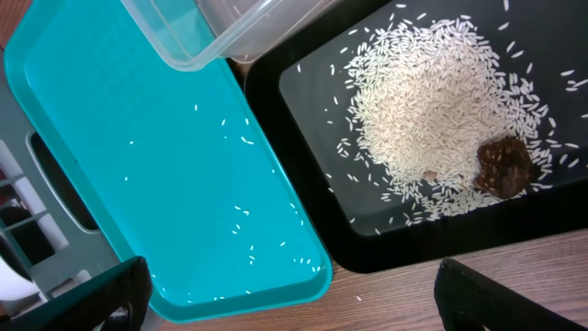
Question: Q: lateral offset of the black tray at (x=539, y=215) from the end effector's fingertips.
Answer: right by 174 mm

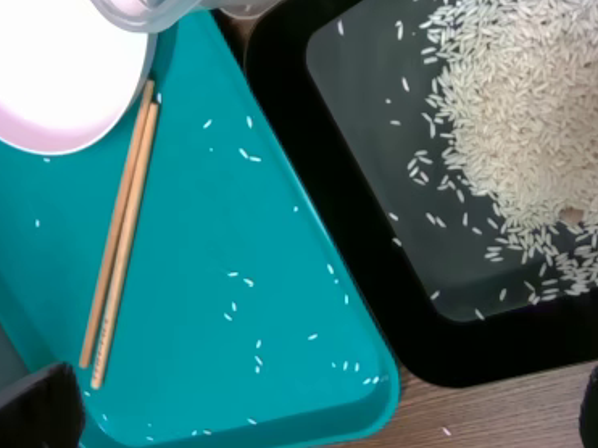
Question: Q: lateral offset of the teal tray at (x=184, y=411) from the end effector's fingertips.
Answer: left by 106 mm

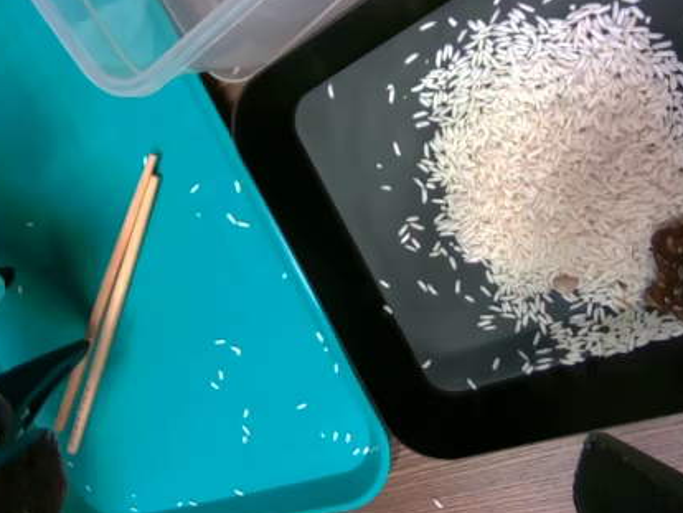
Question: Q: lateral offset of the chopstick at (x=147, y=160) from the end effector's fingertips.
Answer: left by 94 mm

